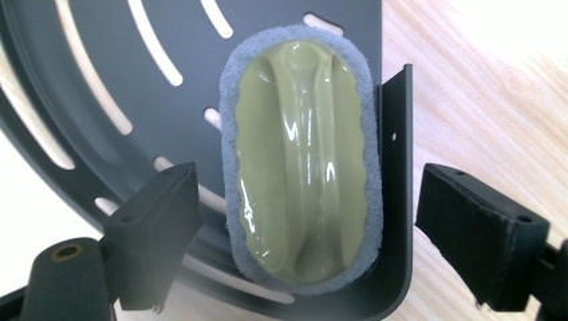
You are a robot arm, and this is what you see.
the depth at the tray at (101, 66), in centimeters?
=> 16.8
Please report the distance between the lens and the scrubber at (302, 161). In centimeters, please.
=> 12.4
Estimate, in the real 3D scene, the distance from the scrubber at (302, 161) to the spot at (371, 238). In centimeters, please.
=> 5.9
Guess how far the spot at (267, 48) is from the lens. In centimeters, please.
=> 13.8
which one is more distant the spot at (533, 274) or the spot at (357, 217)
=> spot at (357, 217)
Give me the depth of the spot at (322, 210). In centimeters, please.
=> 12.5
